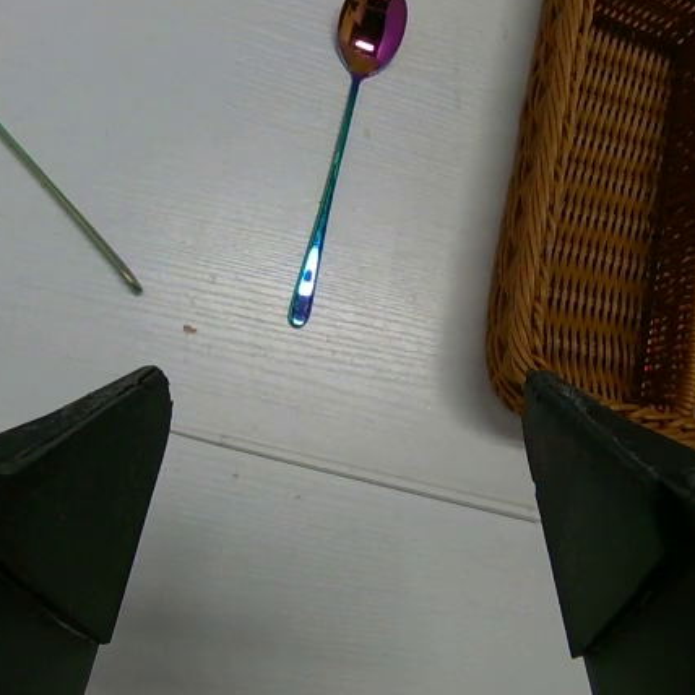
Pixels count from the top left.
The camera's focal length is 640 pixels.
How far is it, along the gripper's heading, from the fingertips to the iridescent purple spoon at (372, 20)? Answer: About 11.2in.
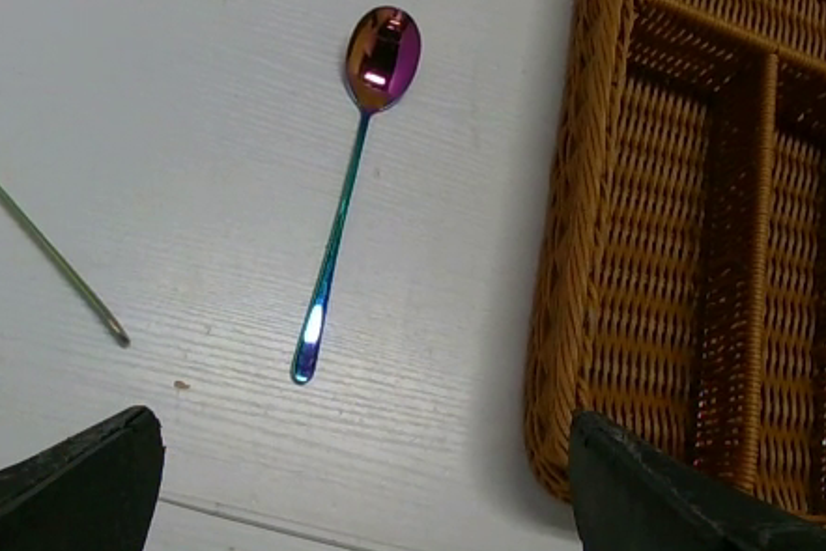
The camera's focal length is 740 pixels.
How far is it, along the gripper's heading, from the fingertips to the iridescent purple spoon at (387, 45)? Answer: About 11.5in.
